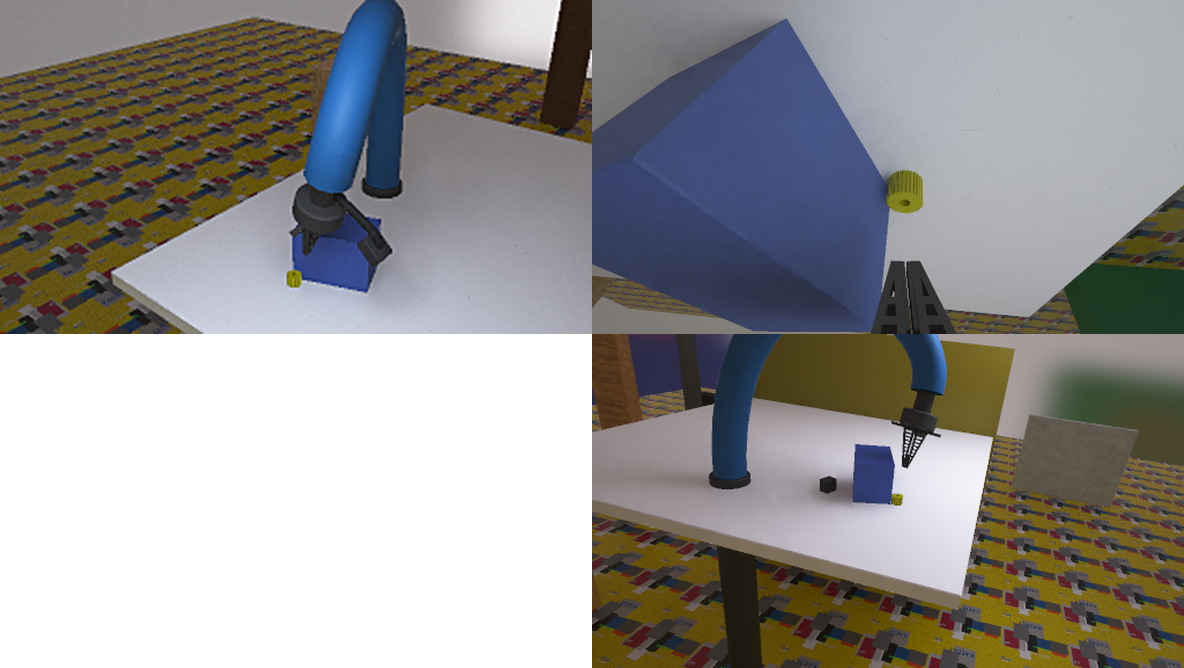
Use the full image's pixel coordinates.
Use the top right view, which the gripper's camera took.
Depth-wise, of the box @ (733, 193) and the gear @ (907, 190), the nearer is the box.
The surface at (916, 231) is at a depth of 24.5 cm.
The direct distance between the surface at (1018, 305) and the surface at (944, 135) works out to 30.4 cm.
Measured in 3D, the distance from the box @ (733, 193) to the gear @ (907, 190) is 11.4 cm.
